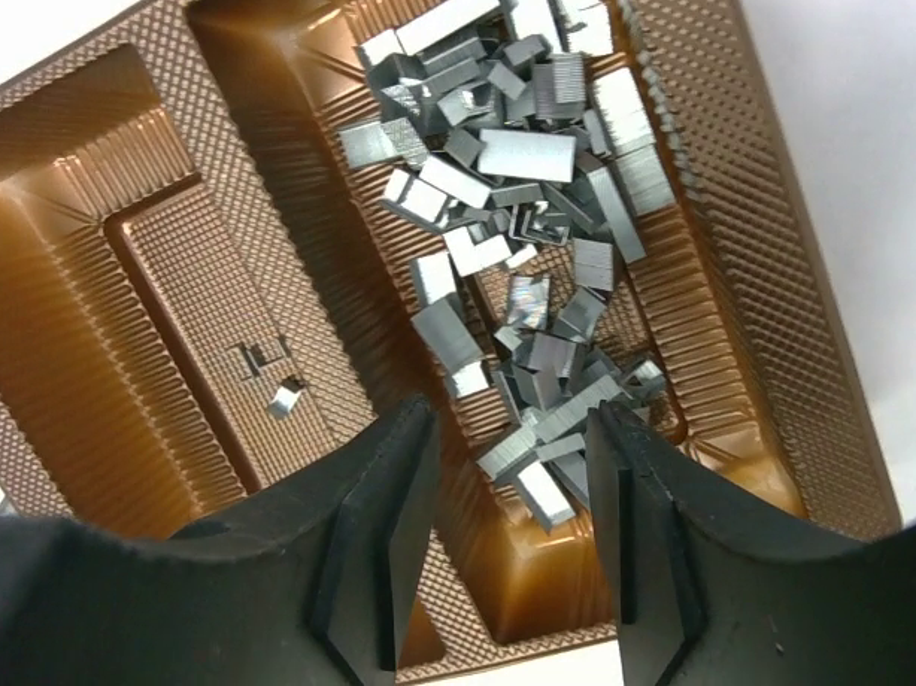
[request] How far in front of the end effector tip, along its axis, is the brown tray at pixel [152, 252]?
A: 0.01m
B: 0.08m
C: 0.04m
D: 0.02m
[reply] B: 0.08m
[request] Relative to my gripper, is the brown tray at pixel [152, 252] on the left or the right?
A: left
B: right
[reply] A: left
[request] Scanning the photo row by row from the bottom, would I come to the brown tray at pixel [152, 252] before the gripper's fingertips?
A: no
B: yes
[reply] A: no
